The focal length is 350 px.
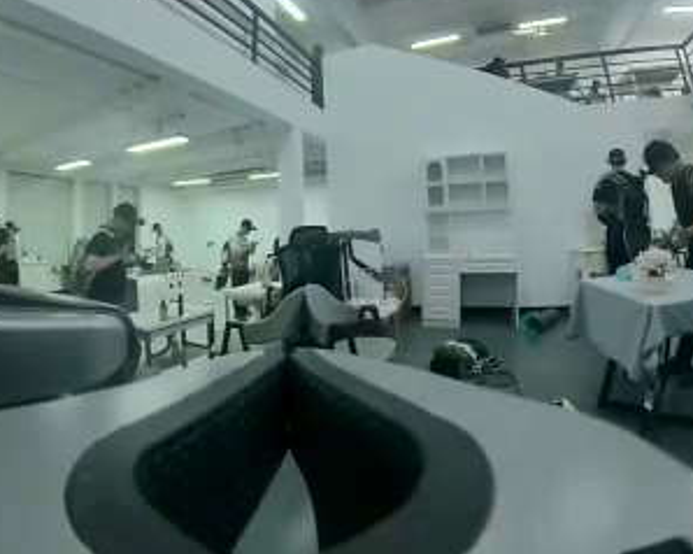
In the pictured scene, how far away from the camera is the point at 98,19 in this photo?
1513 millimetres

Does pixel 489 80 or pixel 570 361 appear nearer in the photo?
pixel 570 361

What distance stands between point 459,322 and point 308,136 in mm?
3056

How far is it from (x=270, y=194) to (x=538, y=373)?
5.44 m

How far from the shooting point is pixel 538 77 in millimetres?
5445

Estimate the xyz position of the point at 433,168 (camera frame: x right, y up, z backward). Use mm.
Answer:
(1163, 1349, -4412)

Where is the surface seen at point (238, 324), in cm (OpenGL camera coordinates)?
(-61.1, -29.2, -201.5)

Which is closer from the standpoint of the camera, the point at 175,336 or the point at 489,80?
the point at 175,336

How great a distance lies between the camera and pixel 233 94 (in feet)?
9.57

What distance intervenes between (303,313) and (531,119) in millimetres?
3879

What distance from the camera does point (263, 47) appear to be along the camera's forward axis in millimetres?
3681

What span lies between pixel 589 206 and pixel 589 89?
3048 mm

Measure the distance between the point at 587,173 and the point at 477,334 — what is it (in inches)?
95.15

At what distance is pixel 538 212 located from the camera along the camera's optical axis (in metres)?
4.18

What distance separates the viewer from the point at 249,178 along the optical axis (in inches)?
258.92

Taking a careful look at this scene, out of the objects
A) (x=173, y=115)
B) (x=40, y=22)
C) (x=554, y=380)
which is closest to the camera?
(x=40, y=22)

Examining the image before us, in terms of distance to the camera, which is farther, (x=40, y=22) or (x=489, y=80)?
(x=489, y=80)

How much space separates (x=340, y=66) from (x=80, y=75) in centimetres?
363.4

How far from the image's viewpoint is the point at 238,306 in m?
3.91

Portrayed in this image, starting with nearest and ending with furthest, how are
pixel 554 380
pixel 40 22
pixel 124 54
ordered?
pixel 40 22 → pixel 124 54 → pixel 554 380

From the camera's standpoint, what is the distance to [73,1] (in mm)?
1305

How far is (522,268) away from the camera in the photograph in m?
4.33

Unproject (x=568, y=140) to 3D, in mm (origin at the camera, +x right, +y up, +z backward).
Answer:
(2891, 1538, -3979)
